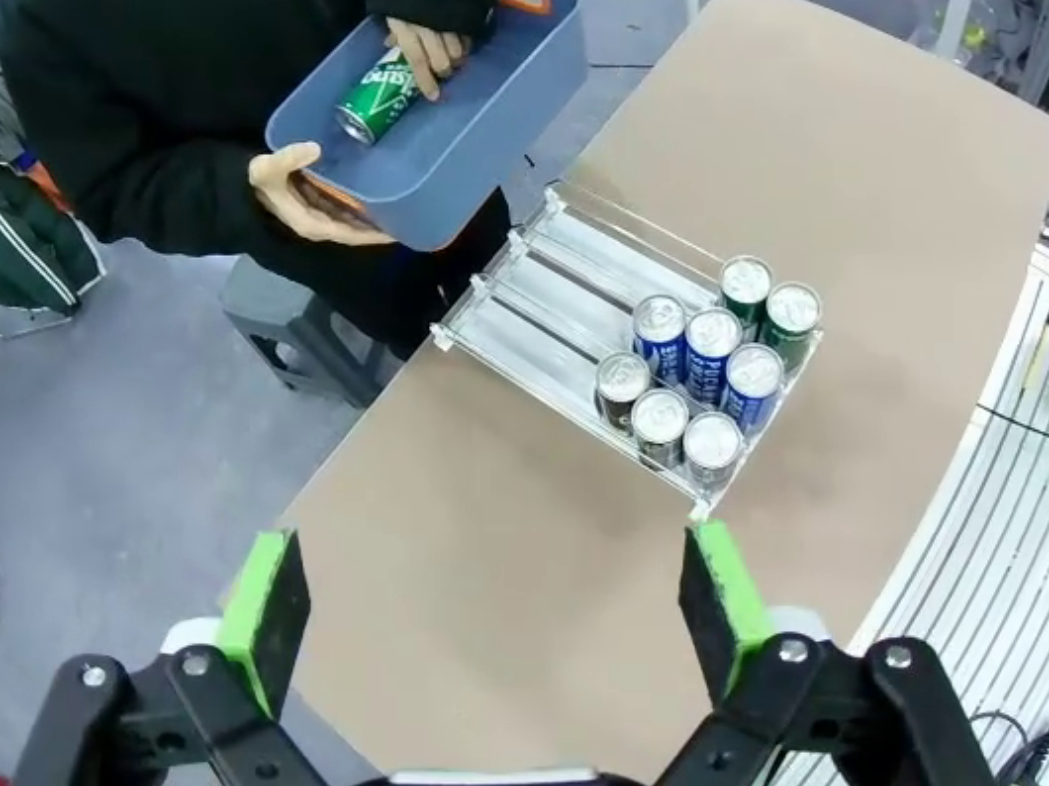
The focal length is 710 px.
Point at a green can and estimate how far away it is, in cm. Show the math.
Pixel: (377, 103)
Endpoints: (348, 134), (409, 66)
Apparent size = sqrt((409 - 348)^2 + (134 - 66)^2) = 91 px
Actual size ≈ 8.8 cm
Depth = focal length * actual size / apparent size = 710 * 8.8 / 91 = 68.7 cm
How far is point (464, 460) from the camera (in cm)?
78.8
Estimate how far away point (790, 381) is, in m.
0.726
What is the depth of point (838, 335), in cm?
74.7
